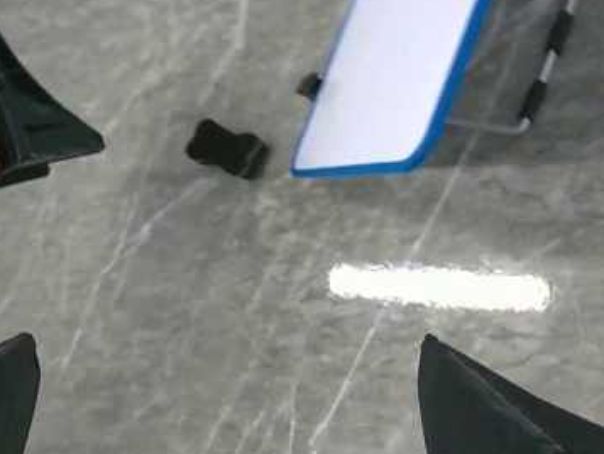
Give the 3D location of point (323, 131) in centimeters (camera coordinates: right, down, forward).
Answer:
(1.4, -6.7, 47.9)

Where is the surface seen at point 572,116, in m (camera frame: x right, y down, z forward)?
(0.173, -0.071, 0.448)

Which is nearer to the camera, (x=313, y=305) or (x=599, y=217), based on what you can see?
(x=599, y=217)

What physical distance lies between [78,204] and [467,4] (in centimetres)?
48.1

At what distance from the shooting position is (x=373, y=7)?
0.476 m

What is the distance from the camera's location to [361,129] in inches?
16.10

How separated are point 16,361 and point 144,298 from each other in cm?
48.9

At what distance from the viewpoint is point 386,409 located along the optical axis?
1.523 feet

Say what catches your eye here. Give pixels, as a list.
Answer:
- wire stand (562, 27)

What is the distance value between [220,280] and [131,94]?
24.1 centimetres

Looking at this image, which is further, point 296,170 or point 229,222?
point 229,222

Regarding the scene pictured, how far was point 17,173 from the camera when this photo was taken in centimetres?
53.8

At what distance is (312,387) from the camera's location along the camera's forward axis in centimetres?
49.9

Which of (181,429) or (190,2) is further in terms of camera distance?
(190,2)

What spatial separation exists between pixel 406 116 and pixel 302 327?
21.7 centimetres

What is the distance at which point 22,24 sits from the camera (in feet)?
2.703

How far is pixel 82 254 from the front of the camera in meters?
0.668

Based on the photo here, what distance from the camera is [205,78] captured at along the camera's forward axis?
631 mm
